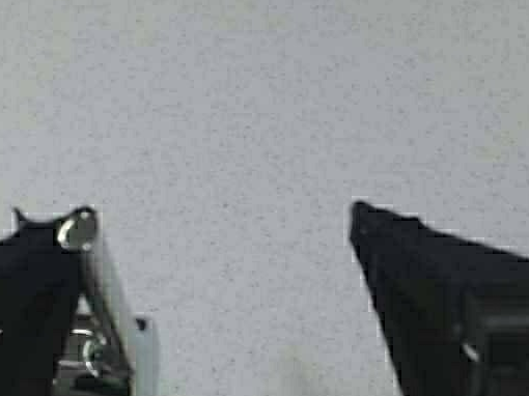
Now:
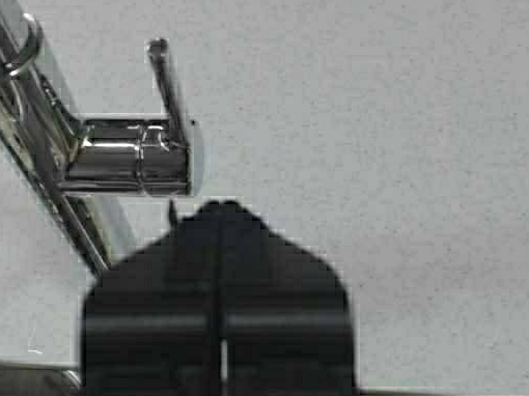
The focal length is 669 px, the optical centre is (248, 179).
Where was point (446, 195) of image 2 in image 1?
out of view
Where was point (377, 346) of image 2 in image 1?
out of view
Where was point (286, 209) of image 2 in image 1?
out of view
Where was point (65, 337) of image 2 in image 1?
out of view
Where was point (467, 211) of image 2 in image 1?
out of view
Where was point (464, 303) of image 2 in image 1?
out of view
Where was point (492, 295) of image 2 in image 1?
out of view
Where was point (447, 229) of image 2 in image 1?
out of view
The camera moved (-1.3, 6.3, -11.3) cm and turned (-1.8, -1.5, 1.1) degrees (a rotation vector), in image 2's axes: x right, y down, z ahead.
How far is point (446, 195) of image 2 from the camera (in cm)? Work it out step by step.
Same point in image 1: out of view, so can't triangulate
Depth ≈ 27.0 cm
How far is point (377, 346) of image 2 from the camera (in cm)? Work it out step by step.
Same point in image 1: out of view, so can't triangulate
Depth ≈ 24.3 cm
